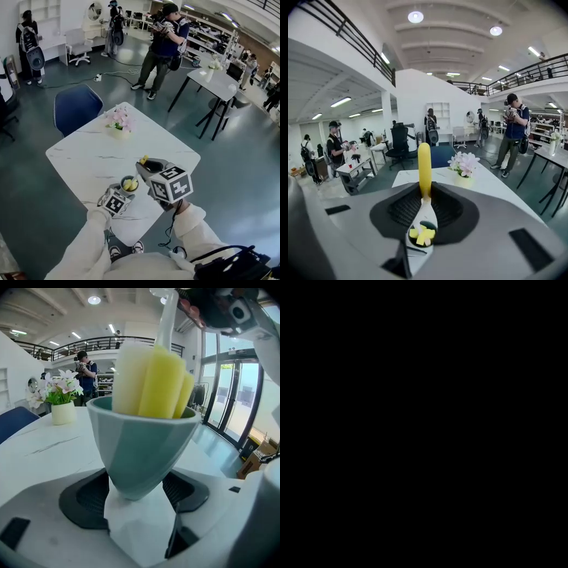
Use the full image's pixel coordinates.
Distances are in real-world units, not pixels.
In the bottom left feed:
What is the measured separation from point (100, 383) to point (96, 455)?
4.70 metres

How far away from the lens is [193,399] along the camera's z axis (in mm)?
2846

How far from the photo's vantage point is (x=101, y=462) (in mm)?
137

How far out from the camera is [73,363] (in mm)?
2804

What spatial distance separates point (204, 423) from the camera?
2807 mm

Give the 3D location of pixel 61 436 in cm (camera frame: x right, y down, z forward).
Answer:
(-22.4, 2.5, 17.9)

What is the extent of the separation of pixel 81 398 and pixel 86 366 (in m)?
0.63

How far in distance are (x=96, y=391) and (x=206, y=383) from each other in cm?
377.8

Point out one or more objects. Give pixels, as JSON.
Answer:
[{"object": "brush", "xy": [162, 381]}, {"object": "teal faceted cup", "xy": [140, 452]}]

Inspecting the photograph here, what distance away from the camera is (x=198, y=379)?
282.0cm

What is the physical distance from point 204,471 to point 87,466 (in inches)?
9.11

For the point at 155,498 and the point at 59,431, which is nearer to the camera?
the point at 155,498

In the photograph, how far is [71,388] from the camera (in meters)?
0.21

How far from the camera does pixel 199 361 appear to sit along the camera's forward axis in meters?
2.48

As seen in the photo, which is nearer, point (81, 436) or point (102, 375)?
point (81, 436)

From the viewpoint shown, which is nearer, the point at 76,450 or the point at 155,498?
the point at 155,498

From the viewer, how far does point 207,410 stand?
260.2 cm

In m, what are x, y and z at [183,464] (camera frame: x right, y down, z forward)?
(0.094, 0.077, 0.157)
